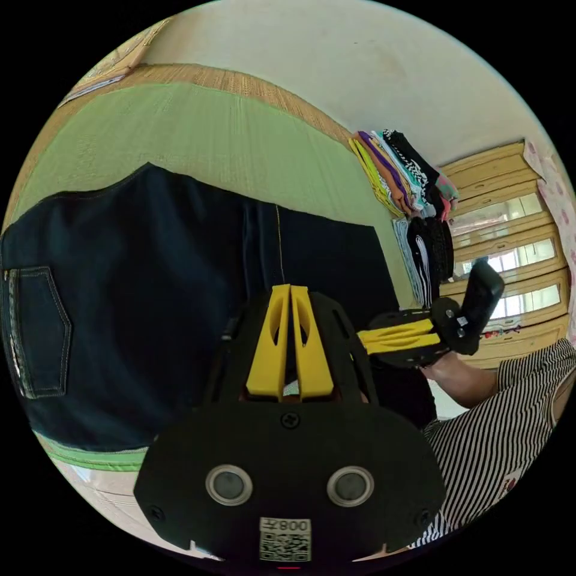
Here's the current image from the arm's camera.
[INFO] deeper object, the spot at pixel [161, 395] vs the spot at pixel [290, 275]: The spot at pixel [290, 275].
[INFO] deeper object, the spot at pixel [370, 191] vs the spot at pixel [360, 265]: The spot at pixel [370, 191].
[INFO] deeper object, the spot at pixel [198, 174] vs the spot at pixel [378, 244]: The spot at pixel [378, 244].
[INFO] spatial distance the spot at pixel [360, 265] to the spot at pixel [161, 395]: 14.7 inches.
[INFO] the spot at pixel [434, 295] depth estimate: 24.5 inches.
